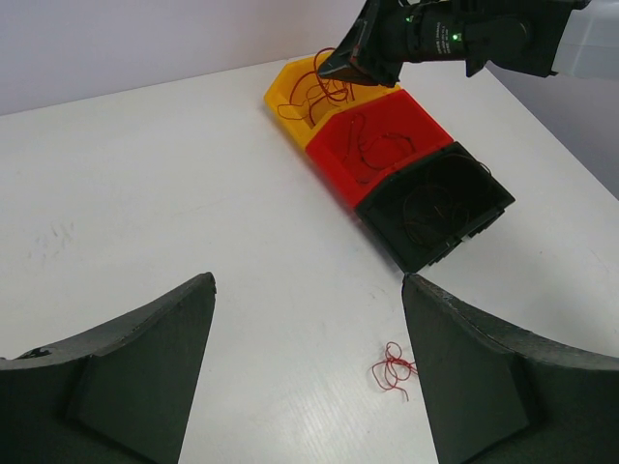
Q: How much distance separates the camera from the point at column 311, row 274, in meters? Digits only.
A: 0.495
Q: What's the difference between how far the point at column 601, row 160 is and how far the point at column 81, row 246 is from the camera, in meters? Digits only.
A: 0.232
Q: Range to the point at column 298, row 418, in meters? Digits only.
A: 0.410
Q: Range to the point at column 124, row 350, in meters? Digits only.
A: 0.079
